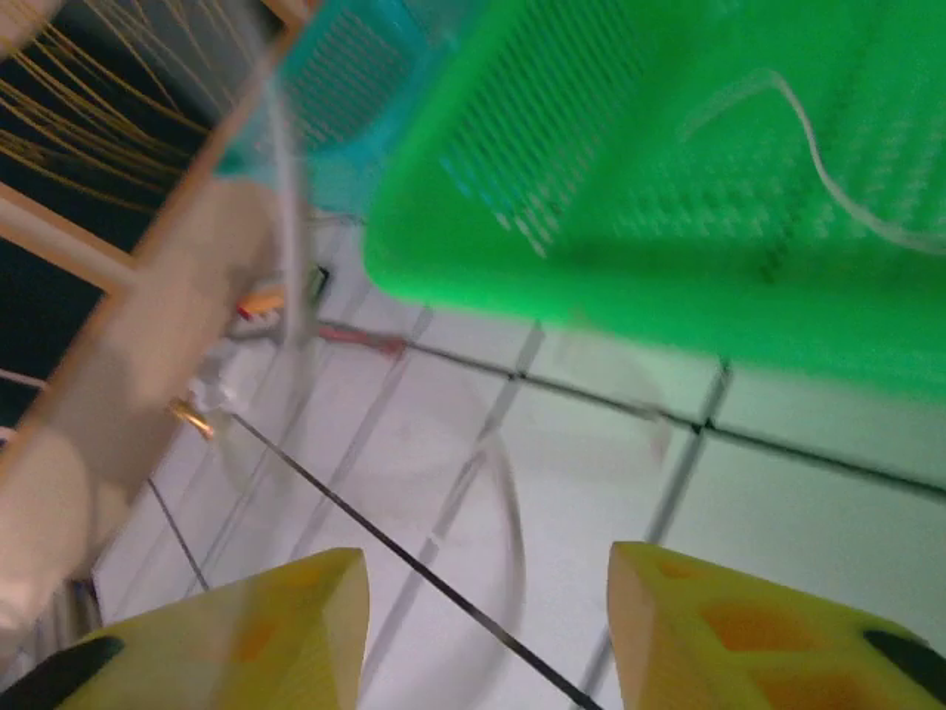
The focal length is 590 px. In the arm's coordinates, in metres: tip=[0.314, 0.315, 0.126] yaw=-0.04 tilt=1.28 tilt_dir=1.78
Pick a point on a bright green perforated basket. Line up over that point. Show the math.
Bright green perforated basket: pixel (596, 173)
Where the gripper would land: (756, 695)
Error right in the image ≈ 0.004 m
Error up in the image ≈ 0.228 m
Image right, in the arm's axes = (cos(yaw), sin(yaw)) = (cos(-0.04), sin(-0.04)) = (0.999, -0.040)
Image up, in the arm's axes = (-sin(yaw), cos(yaw)) = (0.040, 0.999)
Move = error right × image right + error up × image up = 0.004 × (0.999, -0.040) + 0.228 × (0.040, 0.999) = (0.013, 0.228) m
Goal = tip + move = (0.314, 0.315) + (0.013, 0.228) = (0.327, 0.543) m
Length of the move = √(0.013² + 0.228²) = 0.228 m
Lined up before moving (within 0.02 m)? 0.228 ≥ 0.02, so no
